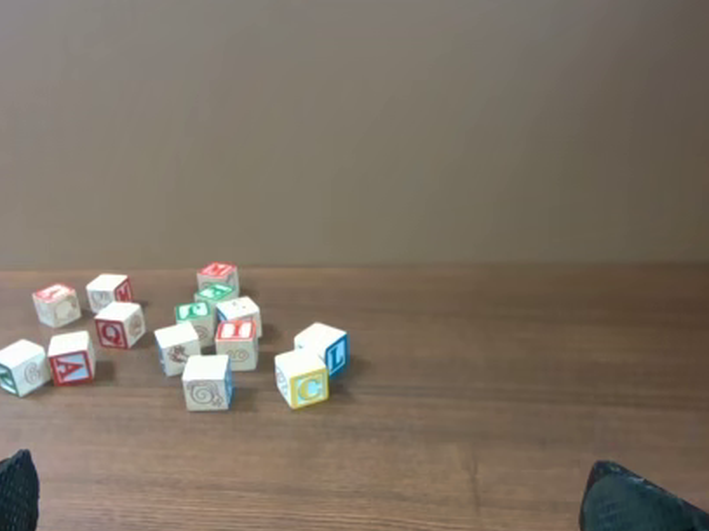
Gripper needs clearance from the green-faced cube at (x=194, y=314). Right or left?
right
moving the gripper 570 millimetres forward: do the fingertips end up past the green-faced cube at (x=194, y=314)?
yes
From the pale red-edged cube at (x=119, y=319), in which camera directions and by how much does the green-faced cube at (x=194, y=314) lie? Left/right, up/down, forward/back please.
right by 65 millimetres, up by 5 millimetres, back by 3 millimetres
